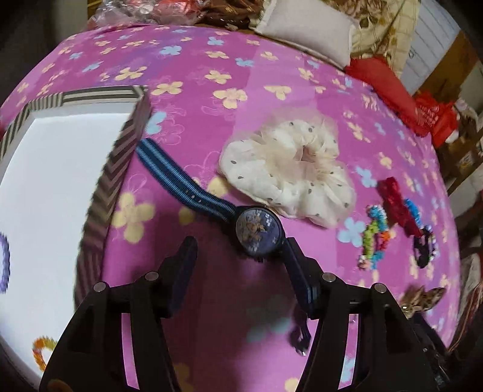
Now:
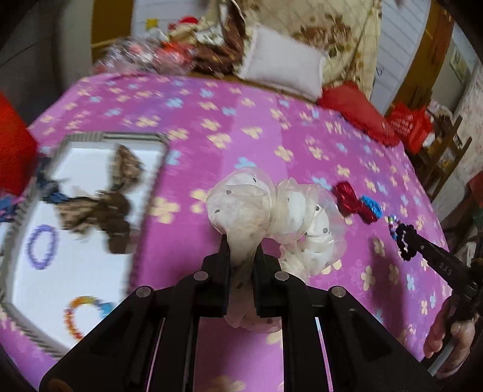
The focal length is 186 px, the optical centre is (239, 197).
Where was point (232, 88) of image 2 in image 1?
[248, 39]
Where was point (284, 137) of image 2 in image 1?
[319, 103]
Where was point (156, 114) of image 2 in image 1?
[143, 64]
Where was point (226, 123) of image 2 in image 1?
[241, 76]
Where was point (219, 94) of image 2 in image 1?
[231, 43]
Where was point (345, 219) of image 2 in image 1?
[389, 230]
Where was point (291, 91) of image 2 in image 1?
[316, 54]
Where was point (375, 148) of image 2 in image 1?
[408, 135]
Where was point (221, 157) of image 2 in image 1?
[231, 123]
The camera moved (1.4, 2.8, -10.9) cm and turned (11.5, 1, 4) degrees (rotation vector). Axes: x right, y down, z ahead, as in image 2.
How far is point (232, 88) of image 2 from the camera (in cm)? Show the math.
In image 1: (248, 39)
Lens distortion: too large to triangulate
Estimated depth ≈ 52.1 cm
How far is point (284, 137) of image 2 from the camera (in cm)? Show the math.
In image 1: (319, 103)
Lens distortion: too large to triangulate
Estimated depth ≈ 38.8 cm
